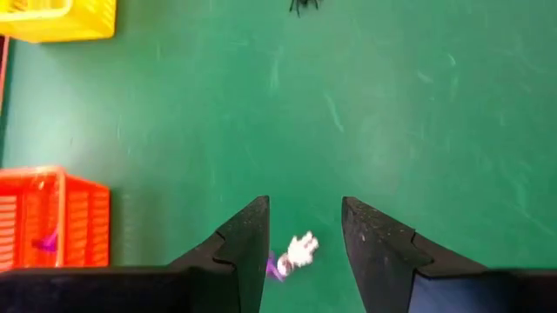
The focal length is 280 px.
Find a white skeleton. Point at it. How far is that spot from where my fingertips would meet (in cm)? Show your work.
Where the fingertips would meet: pixel (306, 208), depth ≈ 11.0 cm
White skeleton: pixel (298, 256), depth ≈ 21.1 cm
Forward = object depth − fingertip depth = 21.1 − 11.0 = 10.1 cm
Right of the fingertips ≈ 0.4 cm
Down from the fingertips ≈ 5.4 cm
Total distance = √(forward² + right² + down²) = √(10.1² + 0.4² + 5.4²) = 11.5 cm
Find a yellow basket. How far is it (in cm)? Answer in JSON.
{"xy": [37, 21], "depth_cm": 21.3}
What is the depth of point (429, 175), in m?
0.209
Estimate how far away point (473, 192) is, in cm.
20.3
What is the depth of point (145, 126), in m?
0.248
